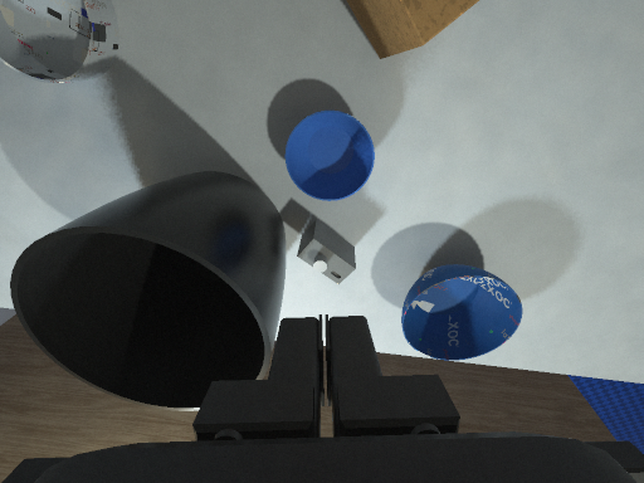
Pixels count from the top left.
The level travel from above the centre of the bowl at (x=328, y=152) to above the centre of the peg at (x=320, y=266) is 0.111m.
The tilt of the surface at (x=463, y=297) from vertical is 90°.
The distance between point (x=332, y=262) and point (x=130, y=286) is 0.229m.
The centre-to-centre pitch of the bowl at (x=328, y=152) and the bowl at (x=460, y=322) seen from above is 0.244m.
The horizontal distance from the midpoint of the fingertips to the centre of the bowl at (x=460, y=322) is 0.232m.
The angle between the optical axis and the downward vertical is 30°.
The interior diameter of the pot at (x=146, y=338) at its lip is 0.186m.
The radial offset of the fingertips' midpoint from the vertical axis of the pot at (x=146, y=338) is 0.171m.
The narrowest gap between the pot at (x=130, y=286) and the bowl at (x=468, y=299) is 0.146m.
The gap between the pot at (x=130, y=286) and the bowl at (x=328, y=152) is 0.041m.
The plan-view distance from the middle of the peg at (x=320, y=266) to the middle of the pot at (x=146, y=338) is 0.129m.
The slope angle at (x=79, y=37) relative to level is 0°.
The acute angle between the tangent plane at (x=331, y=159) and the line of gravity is 90°.
